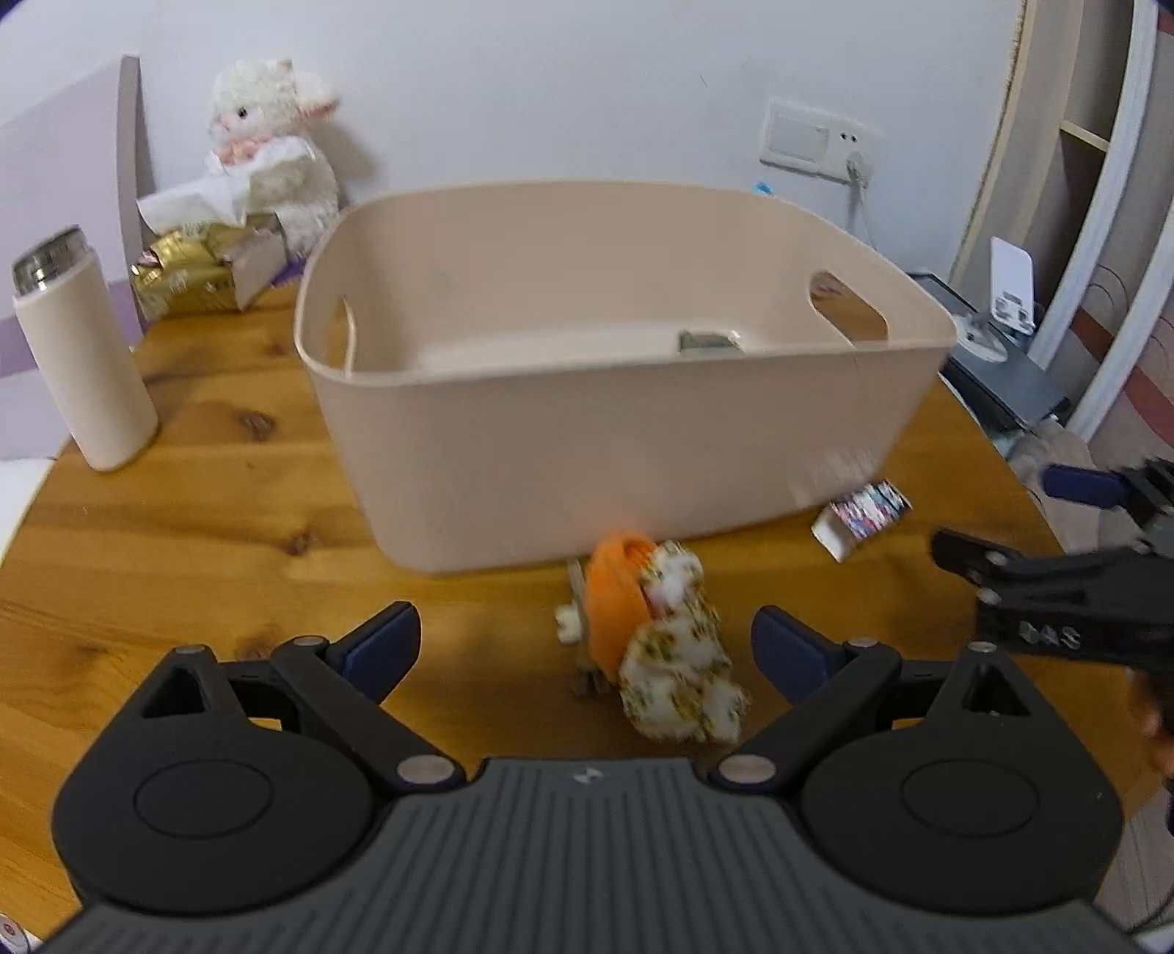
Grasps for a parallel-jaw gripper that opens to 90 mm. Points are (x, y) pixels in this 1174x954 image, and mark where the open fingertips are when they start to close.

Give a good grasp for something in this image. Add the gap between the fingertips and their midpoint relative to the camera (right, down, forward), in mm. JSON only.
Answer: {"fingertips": [[549, 690], [735, 627]], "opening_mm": 80, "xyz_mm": [23, 69, 201]}

